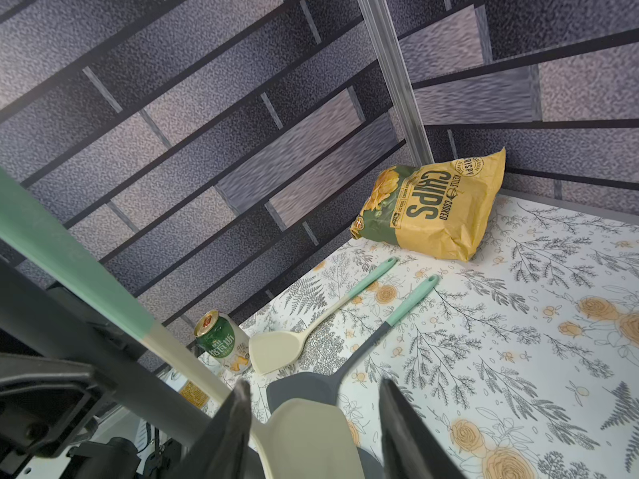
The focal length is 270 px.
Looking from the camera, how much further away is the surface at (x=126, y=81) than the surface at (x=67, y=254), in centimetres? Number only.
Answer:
35
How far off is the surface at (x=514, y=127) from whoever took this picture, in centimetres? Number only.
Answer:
46
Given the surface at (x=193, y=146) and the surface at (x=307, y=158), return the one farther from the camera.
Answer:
surface at (x=307, y=158)
